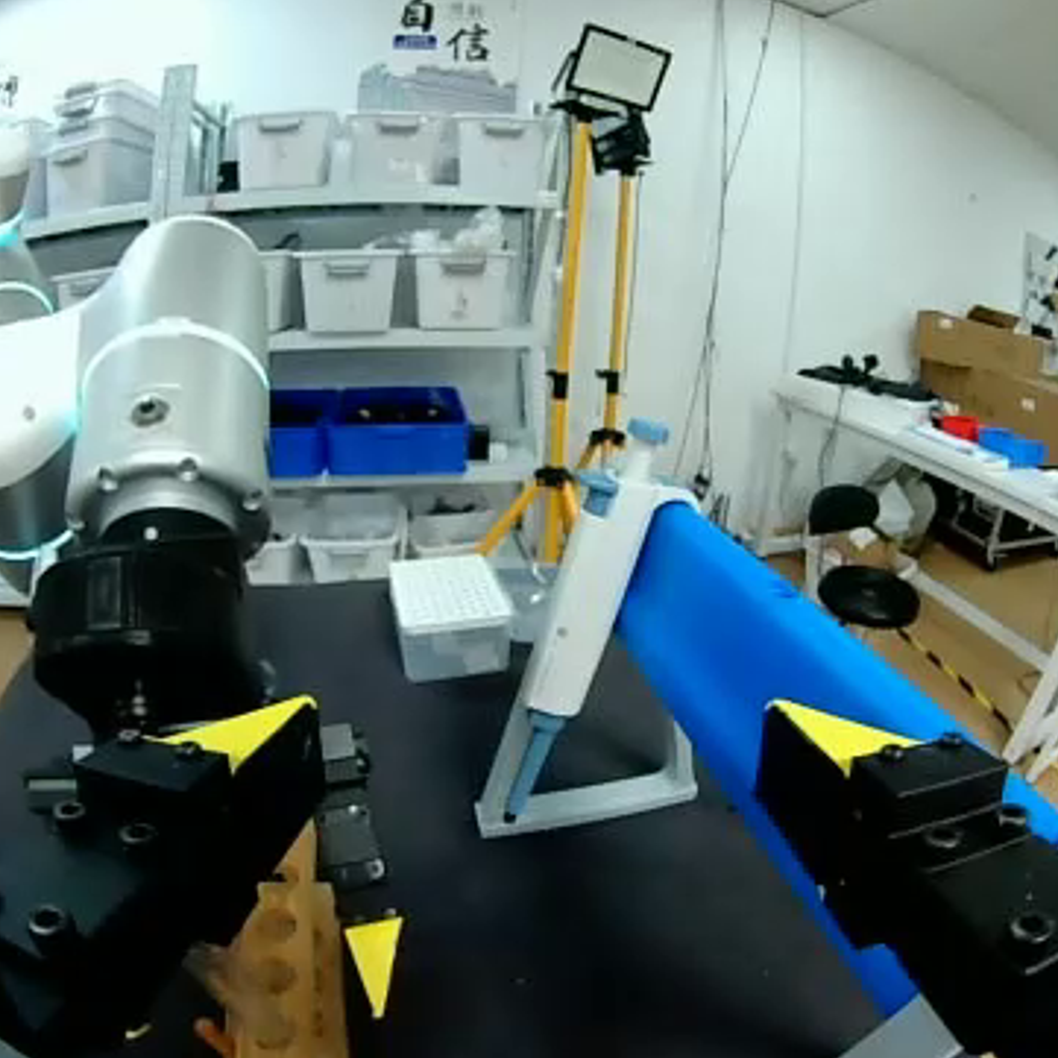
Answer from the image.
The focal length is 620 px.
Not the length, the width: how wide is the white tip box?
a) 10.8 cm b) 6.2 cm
a) 10.8 cm
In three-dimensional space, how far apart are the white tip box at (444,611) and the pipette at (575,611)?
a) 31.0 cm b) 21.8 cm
a) 31.0 cm
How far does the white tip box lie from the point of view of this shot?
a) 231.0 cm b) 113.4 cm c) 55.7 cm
c) 55.7 cm
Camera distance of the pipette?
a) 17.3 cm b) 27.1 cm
b) 27.1 cm
